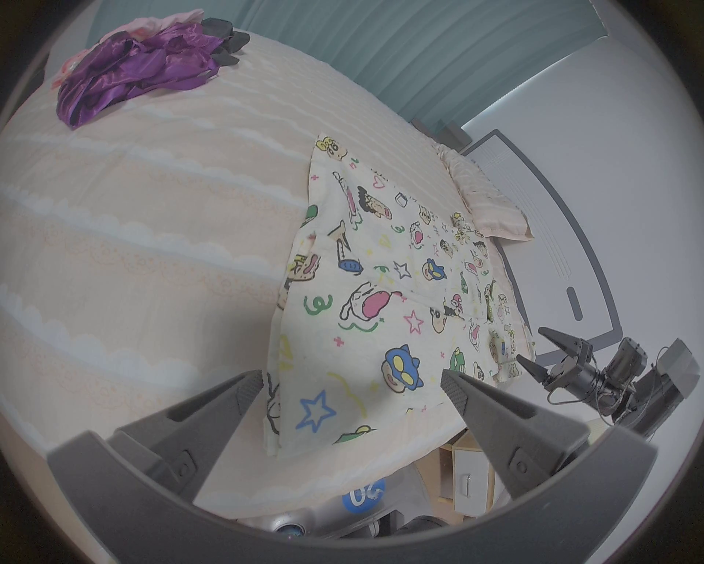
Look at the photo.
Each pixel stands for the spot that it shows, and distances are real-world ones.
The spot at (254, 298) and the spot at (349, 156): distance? 22.9 cm
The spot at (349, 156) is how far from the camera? 23.6 cm
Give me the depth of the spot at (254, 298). 11.7 cm
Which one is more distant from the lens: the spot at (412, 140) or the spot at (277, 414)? The spot at (412, 140)
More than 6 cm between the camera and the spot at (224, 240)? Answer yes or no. Yes
